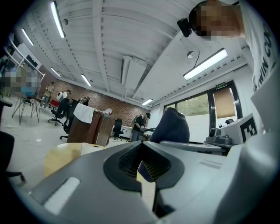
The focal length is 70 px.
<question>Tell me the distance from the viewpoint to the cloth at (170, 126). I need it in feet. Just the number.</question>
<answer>0.4</answer>
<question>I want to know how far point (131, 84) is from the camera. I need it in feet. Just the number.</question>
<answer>8.7</answer>
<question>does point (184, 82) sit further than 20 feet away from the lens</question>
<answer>No.</answer>
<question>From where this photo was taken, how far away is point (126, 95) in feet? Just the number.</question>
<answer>14.3</answer>
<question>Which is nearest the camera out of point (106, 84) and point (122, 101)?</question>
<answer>point (106, 84)</answer>
